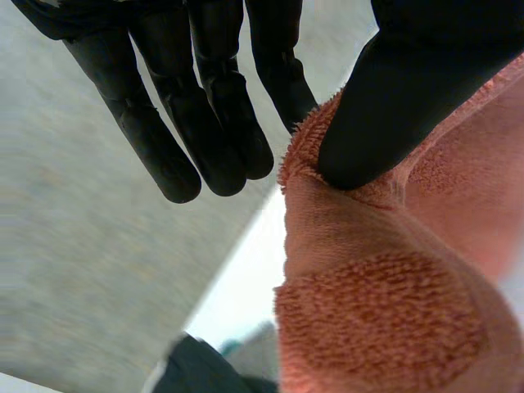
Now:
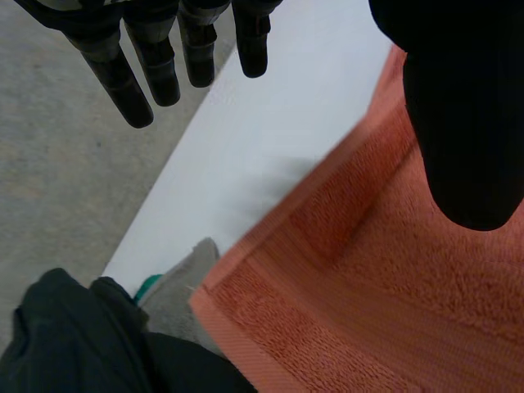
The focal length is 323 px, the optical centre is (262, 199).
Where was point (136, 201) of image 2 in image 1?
[207, 282]
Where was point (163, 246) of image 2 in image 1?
[232, 320]
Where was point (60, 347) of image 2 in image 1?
[205, 377]
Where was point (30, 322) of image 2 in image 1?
[181, 363]
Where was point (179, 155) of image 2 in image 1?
[240, 253]
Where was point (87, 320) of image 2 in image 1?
[216, 364]
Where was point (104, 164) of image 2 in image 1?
[191, 257]
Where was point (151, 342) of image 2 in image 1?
[246, 379]
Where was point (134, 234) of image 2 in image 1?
[206, 307]
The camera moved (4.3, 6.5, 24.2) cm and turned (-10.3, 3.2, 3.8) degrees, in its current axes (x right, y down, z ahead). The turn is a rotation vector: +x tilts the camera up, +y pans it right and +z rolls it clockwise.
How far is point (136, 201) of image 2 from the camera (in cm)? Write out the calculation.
Same point in image 1: (207, 282)
Lens distortion: small
Corrected for the turn = (207, 282) rotated by (10.3, -3.2, -3.8) degrees = (194, 227)
Parallax in x = 194 − 136 = 58 px
Pixels from centre = 194 − 262 = -68 px
Depth = (focal length × move right − pixels from centre × move ahead) / parallax = (323 × 4.3 − (-68) × 24.2) / 58 = (1388.9 − (-1645.6)) / 58 = 3034.5 / 58 = 52.3 cm
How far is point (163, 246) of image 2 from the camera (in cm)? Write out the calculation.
Same point in image 1: (232, 320)
Lens distortion: small
Corrected for the turn = (232, 320) rotated by (10.3, -3.2, -3.8) degrees = (221, 260)
Parallax in x = 221 − 163 = 58 px
Pixels from centre = 221 − 262 = -41 px
Depth = (focal length × move right − pixels from centre × move ahead) / parallax = (323 × 4.3 − (-41) × 24.2) / 58 = (1388.9 − (-992.2)) / 58 = 2381.1 / 58 = 41.1 cm
